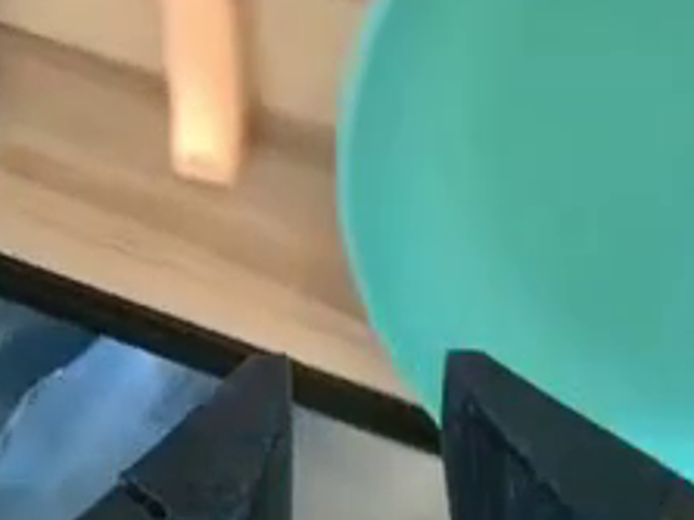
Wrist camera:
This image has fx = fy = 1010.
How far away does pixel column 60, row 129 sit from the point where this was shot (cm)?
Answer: Approx. 30.1cm
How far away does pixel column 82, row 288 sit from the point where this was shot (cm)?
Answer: Approx. 34.8cm
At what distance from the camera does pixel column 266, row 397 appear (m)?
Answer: Approx. 0.092m
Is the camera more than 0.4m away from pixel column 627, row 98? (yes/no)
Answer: No
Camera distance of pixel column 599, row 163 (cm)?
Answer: Approx. 25.7cm
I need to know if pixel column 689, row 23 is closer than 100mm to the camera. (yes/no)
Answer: No
